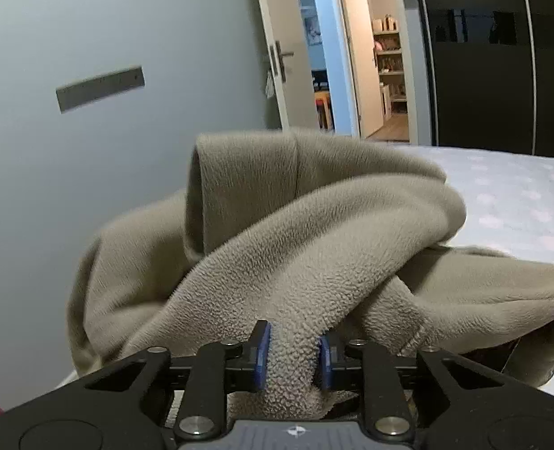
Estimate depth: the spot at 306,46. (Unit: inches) about 86.5in
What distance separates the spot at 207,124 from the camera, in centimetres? about 161.4cm
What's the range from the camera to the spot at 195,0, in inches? about 54.0in
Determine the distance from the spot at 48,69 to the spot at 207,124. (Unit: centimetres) about 86.8cm
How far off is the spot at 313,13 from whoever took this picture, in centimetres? about 341.8cm
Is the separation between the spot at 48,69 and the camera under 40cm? no
